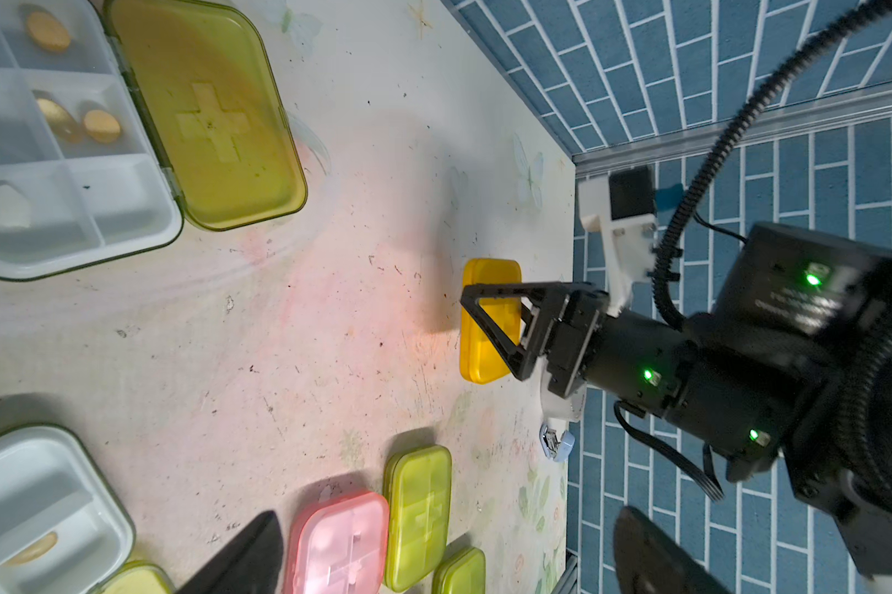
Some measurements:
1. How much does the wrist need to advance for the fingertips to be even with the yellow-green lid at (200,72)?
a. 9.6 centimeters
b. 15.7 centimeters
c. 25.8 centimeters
b.
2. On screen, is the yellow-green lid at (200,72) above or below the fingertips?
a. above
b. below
a.
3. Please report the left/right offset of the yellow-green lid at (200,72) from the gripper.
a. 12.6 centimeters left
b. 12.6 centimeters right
a.
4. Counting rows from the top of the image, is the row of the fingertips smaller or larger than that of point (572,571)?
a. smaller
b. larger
a.
